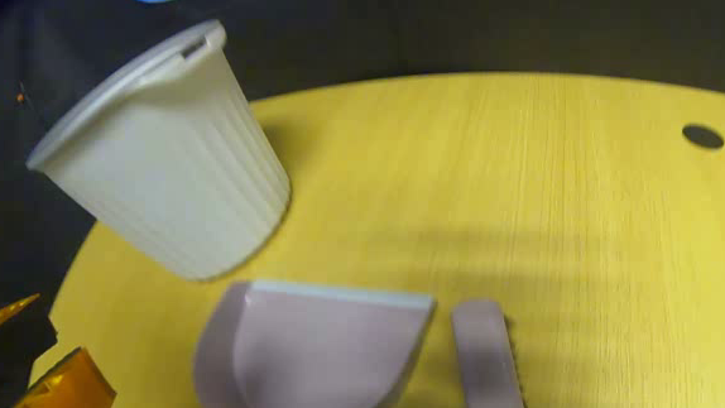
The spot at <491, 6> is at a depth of 403 mm.
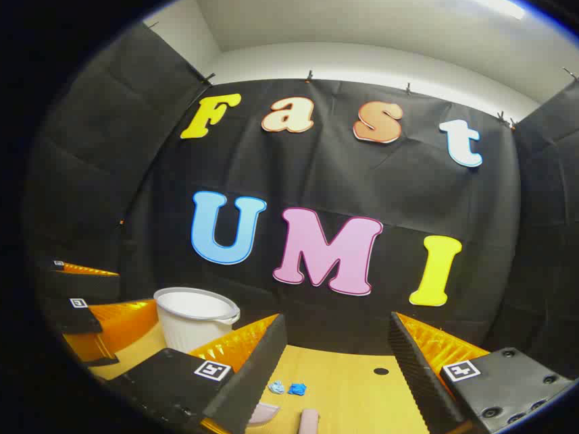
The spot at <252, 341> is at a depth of 101 mm.
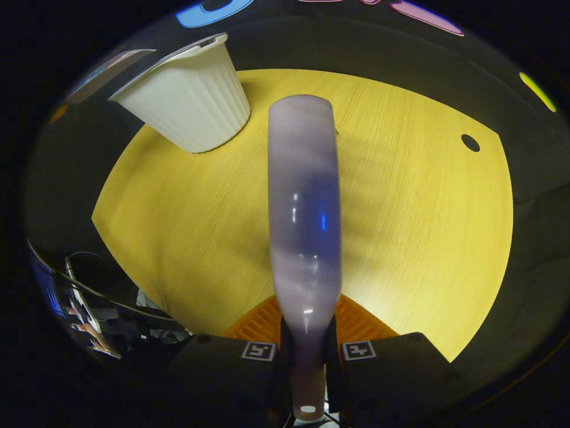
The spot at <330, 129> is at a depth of 102 mm.
